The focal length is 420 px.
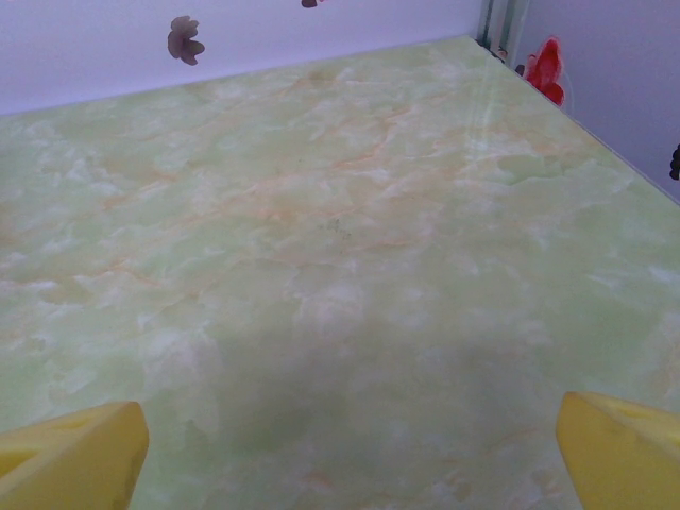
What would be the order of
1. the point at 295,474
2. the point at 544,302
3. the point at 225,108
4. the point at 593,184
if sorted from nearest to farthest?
the point at 295,474, the point at 544,302, the point at 593,184, the point at 225,108

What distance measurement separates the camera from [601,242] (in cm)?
21.4

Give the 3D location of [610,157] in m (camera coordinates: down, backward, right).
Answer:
(-0.063, -0.262, 0.171)

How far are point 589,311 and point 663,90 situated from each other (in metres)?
0.214

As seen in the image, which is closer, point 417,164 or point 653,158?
point 417,164

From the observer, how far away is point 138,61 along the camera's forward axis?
1.259 ft

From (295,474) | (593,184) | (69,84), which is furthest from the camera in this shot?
(69,84)

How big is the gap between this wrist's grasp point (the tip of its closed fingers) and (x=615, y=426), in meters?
0.052

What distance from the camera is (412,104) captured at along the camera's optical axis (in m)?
0.320

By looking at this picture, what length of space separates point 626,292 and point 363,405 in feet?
0.442

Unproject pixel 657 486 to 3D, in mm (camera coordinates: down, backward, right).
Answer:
(37, -65, 50)

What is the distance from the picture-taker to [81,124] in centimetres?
33.0

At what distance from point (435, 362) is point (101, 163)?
26.6 cm

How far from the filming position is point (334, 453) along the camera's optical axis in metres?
0.153

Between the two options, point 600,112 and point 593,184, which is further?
point 600,112

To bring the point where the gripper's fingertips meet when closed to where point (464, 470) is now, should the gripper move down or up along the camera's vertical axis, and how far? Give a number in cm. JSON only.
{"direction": "down", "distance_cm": 4.0}

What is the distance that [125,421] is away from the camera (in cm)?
8.7

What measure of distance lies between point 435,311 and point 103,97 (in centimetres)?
38.4

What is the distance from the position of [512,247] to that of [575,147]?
108mm

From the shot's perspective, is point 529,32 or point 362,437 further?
point 529,32

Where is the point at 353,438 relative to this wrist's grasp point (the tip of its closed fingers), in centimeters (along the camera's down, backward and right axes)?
(3.3, -6.4, 0.2)

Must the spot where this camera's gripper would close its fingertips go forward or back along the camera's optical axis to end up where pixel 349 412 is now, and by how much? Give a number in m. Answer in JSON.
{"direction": "forward", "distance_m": 0.070}

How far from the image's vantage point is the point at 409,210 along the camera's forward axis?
0.786ft

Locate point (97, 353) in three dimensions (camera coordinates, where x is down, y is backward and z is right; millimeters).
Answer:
(45, -188, -113)

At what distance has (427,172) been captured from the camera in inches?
10.33

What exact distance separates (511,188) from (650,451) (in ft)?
0.660

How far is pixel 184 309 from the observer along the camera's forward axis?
0.202 metres
